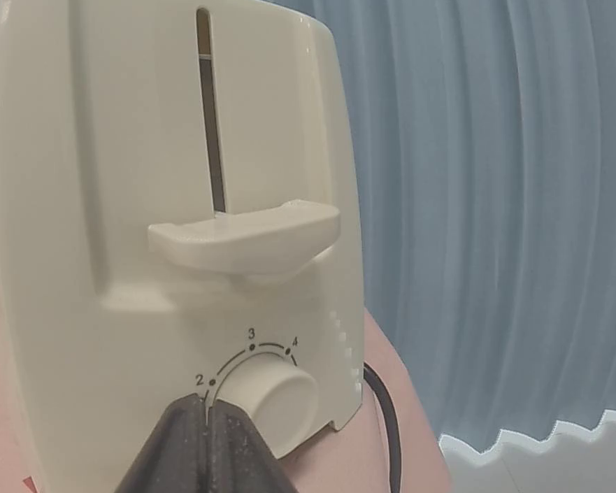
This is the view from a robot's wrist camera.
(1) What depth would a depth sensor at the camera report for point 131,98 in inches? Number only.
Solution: 2.9
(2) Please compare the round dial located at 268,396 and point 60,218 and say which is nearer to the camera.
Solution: point 60,218
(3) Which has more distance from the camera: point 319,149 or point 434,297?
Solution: point 434,297
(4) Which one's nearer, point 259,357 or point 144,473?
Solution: point 144,473
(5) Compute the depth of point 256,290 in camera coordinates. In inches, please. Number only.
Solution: 4.0
